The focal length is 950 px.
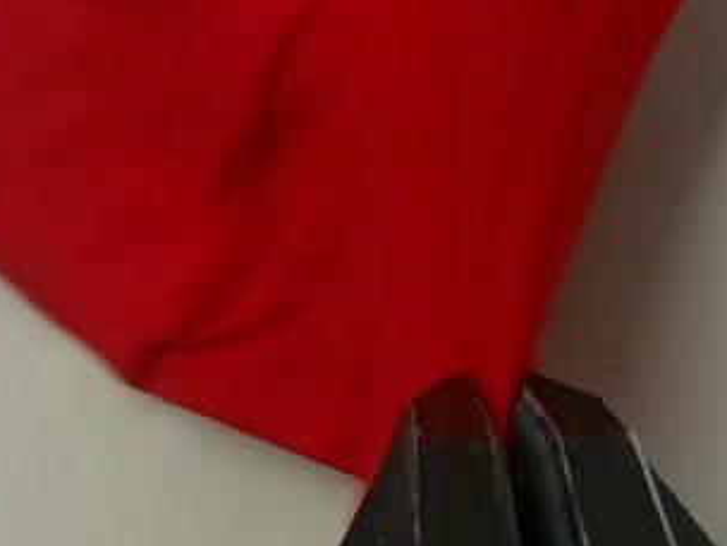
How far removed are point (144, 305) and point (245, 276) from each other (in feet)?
0.070

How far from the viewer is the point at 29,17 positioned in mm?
211

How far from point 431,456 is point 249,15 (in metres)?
0.109

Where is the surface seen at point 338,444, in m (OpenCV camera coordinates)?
(-0.004, 0.024, 0.134)

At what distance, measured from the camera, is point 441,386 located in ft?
0.276

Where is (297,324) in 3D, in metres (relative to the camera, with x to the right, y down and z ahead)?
(-0.010, 0.008, 0.145)

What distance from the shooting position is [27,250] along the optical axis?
193mm

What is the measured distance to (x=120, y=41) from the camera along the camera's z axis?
0.615 ft

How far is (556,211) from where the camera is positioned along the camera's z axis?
0.099 meters

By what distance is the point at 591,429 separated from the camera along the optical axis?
7.5cm

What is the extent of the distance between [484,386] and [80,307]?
10.8 cm

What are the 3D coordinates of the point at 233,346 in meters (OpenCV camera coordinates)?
(-0.021, 0.012, 0.151)

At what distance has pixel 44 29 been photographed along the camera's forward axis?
0.206 m

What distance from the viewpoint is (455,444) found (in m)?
0.074

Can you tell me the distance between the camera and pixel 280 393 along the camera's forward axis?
14.3 centimetres
